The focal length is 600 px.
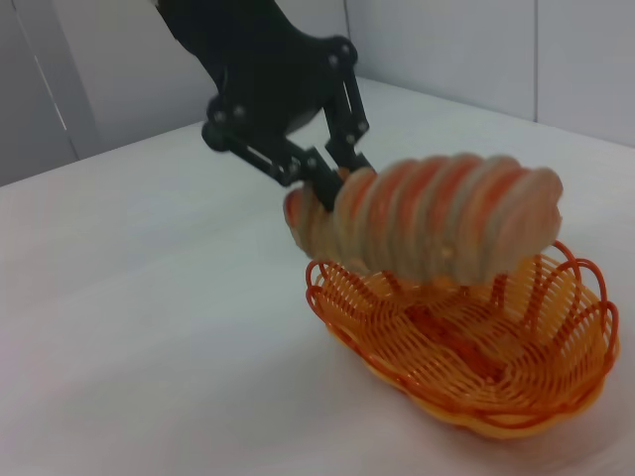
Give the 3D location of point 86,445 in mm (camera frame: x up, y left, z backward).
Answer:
(-121, 139, -355)

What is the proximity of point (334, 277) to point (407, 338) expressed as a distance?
6.4 centimetres

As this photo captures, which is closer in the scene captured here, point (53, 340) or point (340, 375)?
point (340, 375)

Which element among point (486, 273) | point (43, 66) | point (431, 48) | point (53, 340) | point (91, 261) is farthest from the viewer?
point (43, 66)

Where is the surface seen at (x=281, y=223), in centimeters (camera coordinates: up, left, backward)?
(1.5, 4.1, -56.6)

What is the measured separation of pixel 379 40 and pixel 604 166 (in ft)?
1.474

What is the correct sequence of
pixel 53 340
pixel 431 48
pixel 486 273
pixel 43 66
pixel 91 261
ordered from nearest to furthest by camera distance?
pixel 486 273
pixel 53 340
pixel 91 261
pixel 431 48
pixel 43 66

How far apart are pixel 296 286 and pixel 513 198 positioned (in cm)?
23.3

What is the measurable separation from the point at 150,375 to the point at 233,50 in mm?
224

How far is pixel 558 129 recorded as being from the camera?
64.1 cm

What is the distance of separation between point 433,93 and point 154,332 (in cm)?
54.0

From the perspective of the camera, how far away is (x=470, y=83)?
2.441 feet

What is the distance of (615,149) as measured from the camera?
574 mm

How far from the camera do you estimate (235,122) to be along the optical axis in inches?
11.65

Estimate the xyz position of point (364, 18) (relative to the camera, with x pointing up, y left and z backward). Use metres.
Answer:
(0.332, -0.061, -0.908)

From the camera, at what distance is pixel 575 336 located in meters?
0.333

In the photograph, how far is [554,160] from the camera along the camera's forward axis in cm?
57.6

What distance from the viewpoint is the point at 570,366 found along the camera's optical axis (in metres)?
0.321

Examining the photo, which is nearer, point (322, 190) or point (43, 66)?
point (322, 190)

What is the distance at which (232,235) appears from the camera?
0.564 m

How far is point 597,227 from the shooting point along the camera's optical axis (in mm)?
459

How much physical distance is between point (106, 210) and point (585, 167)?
49.8 cm

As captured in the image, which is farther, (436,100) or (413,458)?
(436,100)
